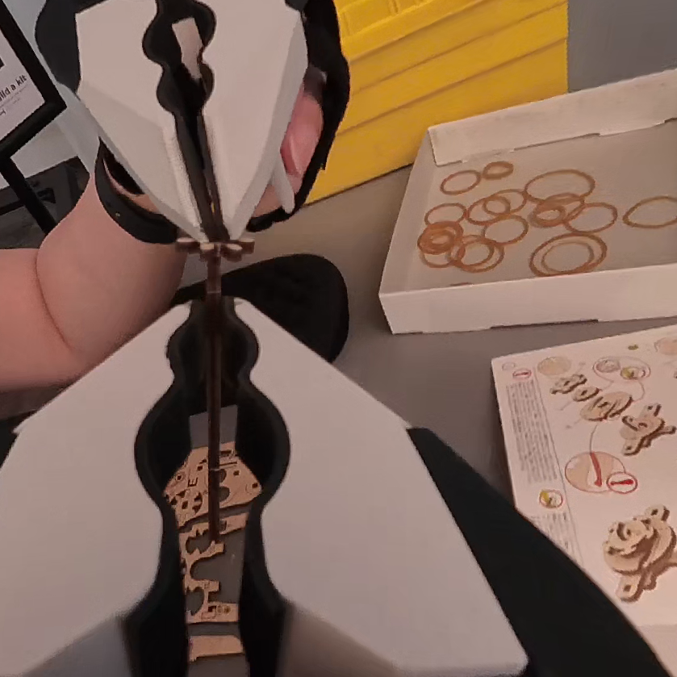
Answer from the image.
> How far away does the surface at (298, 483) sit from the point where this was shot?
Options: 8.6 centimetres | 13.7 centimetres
8.6 centimetres
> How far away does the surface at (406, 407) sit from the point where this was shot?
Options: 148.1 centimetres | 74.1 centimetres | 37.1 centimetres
37.1 centimetres
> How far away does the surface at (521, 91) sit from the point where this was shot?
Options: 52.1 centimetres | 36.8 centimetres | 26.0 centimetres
52.1 centimetres
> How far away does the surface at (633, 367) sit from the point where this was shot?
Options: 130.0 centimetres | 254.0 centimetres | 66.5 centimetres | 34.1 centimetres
34.1 centimetres
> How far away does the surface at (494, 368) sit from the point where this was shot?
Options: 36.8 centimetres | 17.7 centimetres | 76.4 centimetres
36.8 centimetres
